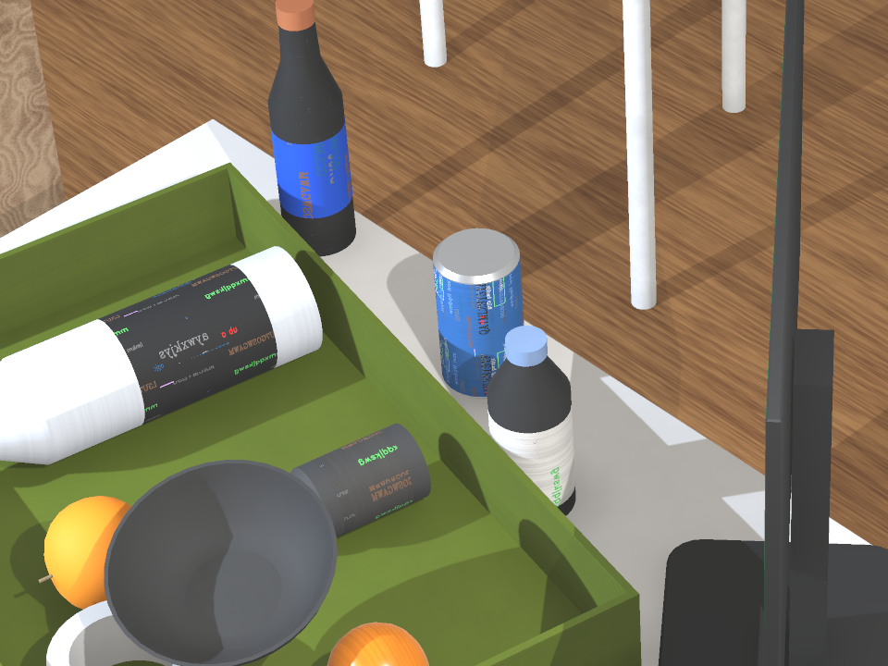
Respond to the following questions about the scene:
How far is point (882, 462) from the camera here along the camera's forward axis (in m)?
3.210

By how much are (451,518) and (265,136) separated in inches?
58.81

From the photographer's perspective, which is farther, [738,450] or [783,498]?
[738,450]

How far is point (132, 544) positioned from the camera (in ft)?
7.049

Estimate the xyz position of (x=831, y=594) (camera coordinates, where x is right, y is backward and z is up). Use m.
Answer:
(0.275, -2.190, -0.185)

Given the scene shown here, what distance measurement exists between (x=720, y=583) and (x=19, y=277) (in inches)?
24.88

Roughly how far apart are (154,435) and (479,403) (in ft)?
0.824

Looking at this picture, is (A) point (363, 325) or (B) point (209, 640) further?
(A) point (363, 325)

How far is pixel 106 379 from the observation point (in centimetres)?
231.7

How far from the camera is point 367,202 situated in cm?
360.2

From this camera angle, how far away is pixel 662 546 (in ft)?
7.388

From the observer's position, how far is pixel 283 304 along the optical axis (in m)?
2.371

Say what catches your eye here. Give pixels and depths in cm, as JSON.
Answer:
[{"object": "bottle", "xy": [368, 477], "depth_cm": 224.7}]

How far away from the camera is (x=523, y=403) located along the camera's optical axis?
2.204 meters

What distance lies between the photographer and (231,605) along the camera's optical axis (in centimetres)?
214.5

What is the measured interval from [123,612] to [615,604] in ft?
1.104

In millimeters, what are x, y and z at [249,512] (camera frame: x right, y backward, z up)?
(-137, -2170, -126)

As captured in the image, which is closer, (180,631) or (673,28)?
(180,631)
